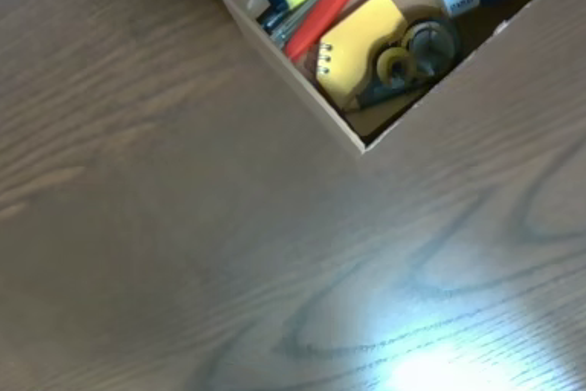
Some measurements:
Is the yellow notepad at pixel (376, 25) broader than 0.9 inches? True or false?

true

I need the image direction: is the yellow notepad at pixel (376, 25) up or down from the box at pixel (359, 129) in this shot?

up

